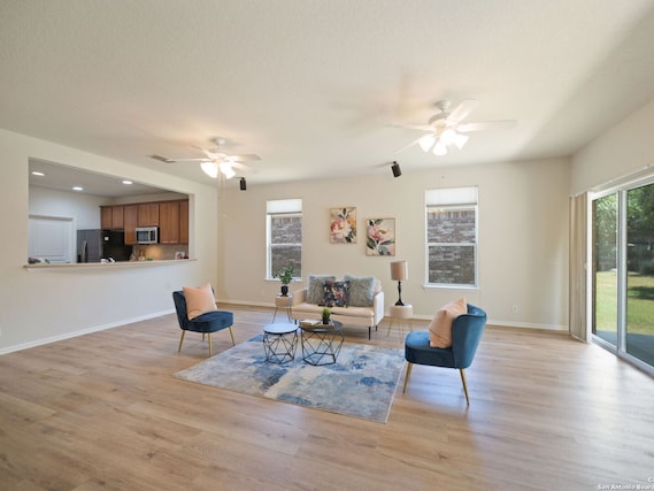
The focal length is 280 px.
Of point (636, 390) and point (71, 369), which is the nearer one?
point (636, 390)

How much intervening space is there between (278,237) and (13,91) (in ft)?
14.7

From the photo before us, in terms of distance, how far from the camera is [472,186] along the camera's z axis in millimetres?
5097

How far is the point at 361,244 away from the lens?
575cm

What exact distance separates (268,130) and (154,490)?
3431 mm

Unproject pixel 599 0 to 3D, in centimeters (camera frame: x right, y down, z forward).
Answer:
(161, -144, 167)

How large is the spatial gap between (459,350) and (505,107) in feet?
8.16

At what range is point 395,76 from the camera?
240 cm

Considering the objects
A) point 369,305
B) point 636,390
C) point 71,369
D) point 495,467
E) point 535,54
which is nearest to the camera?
point 495,467

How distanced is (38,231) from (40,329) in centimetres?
396

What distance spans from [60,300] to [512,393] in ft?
19.3

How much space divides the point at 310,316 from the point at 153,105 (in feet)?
11.1

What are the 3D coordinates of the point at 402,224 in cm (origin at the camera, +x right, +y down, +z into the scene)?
(146, -40, 547)

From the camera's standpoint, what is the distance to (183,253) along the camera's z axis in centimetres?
685

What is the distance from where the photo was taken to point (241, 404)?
2510 mm

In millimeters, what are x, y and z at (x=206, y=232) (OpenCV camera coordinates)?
(-2835, -295, 6710)

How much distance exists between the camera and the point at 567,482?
5.34 ft

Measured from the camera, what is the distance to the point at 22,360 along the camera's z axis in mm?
3416

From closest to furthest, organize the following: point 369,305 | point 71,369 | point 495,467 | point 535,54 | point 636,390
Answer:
point 495,467
point 535,54
point 636,390
point 71,369
point 369,305

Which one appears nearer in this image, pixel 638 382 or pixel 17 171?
pixel 638 382

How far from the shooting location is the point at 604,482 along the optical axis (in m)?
1.63

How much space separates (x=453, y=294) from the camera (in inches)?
203

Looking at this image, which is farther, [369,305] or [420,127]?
[369,305]
